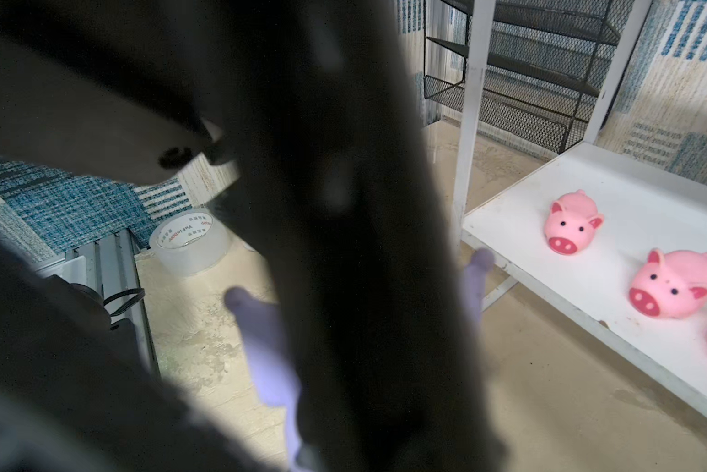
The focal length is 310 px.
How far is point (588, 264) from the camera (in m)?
0.212
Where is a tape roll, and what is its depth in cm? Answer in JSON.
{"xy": [189, 242], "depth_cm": 45.8}
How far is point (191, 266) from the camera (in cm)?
45.6
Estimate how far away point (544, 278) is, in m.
0.206
